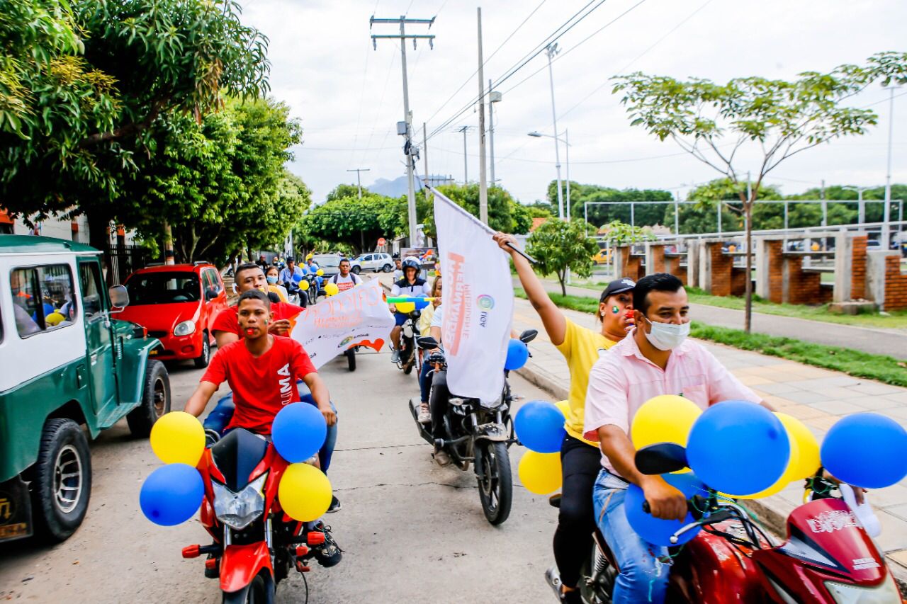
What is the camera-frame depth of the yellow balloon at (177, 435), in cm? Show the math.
Edges: (149, 439), (205, 439)
True size parallel to the image plane ≈ 26.2 cm
Size in pixels = 205 - 149 = 56 px
Focal length ≈ 640 px
Depth = focal length · true size / size in pixels = 640 · 26.2 / 56 = 299.4 cm
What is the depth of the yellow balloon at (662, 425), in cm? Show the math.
Edges: (635, 414), (700, 414)
True size parallel to the image plane ≈ 21.7 cm
Size in pixels = 700 - 635 = 65 px
Depth = focal length · true size / size in pixels = 640 · 21.7 / 65 = 213.7 cm
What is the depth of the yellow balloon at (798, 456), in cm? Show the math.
Edges: (785, 414), (746, 499)
True size parallel to the image plane ≈ 31.5 cm
Size in pixels = √((785 - 746)² + (499 - 414)²) = 94 px
Depth = focal length · true size / size in pixels = 640 · 31.5 / 94 = 214.5 cm
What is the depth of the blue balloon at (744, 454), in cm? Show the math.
Edges: (685, 449), (790, 449)
True size parallel to the image plane ≈ 29.7 cm
Size in pixels = 790 - 685 = 105 px
Depth = focal length · true size / size in pixels = 640 · 29.7 / 105 = 181.0 cm
